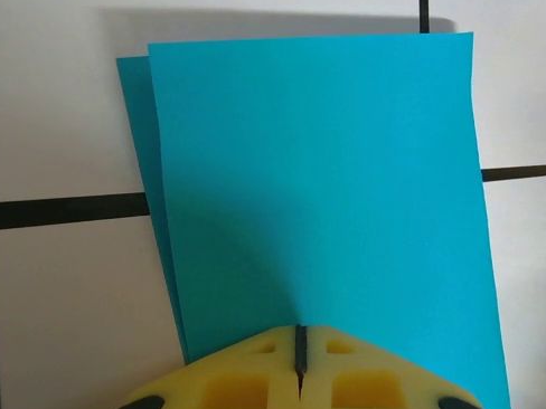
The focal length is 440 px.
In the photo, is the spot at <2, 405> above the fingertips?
no

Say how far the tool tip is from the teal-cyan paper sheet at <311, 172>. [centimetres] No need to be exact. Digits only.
4

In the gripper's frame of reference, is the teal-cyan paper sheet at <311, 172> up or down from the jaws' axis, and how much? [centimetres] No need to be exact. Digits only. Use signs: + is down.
-4

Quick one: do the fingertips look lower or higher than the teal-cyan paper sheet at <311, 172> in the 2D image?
lower

